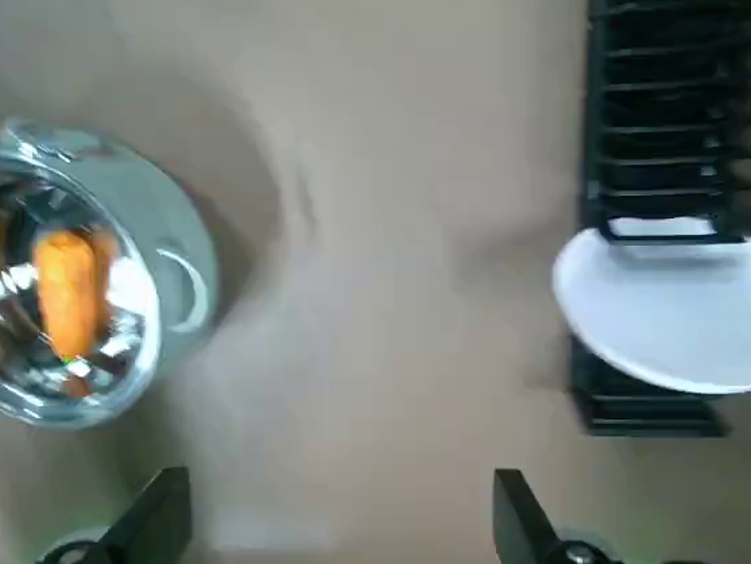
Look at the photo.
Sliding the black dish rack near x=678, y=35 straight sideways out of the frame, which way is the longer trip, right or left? left
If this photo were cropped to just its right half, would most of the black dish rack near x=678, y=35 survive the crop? yes
